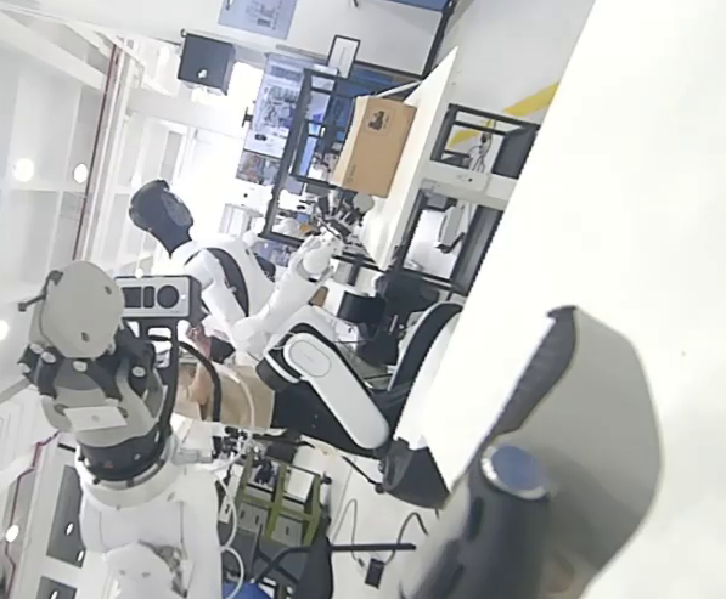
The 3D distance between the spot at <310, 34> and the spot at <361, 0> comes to 0.5 meters.
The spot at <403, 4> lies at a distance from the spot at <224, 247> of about 4.1 meters.
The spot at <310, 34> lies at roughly 5.0 meters from the camera.
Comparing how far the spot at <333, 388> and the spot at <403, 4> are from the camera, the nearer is the spot at <333, 388>.
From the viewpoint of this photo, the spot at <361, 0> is 5.1 meters away.
